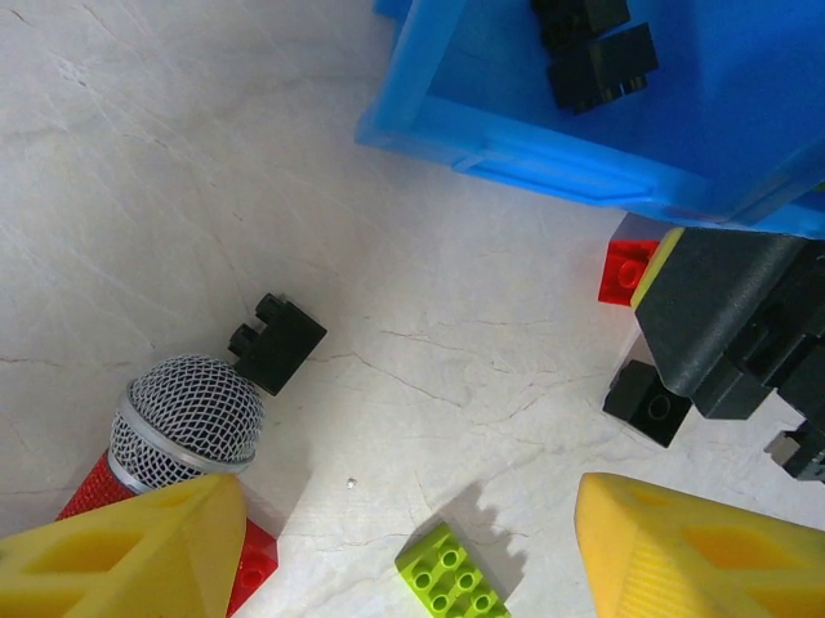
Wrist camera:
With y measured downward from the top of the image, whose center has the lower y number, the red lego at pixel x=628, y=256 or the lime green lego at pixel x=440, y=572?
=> the red lego
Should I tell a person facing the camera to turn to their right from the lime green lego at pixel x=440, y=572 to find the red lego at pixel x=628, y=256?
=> no
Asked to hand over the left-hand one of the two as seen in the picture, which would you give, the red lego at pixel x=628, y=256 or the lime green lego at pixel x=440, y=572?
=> the lime green lego
